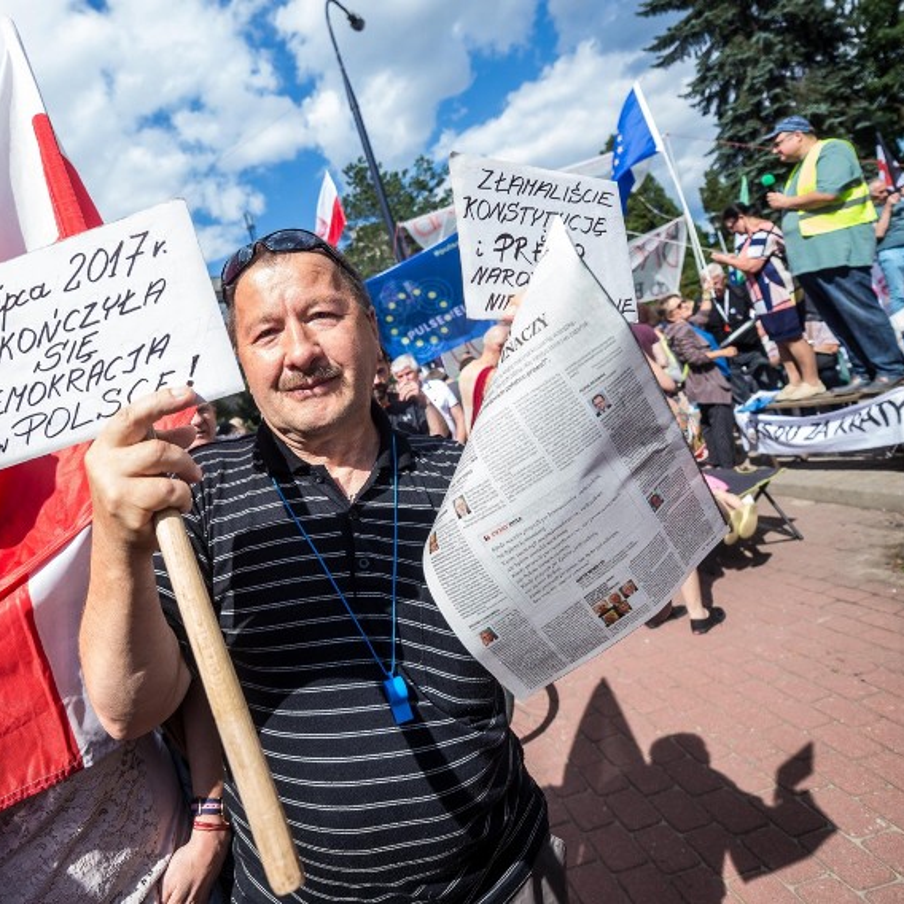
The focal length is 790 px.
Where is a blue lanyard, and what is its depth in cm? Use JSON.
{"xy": [390, 675], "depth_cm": 101.0}
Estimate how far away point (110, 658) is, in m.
0.912
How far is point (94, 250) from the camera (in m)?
0.985
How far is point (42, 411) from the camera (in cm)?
98.2
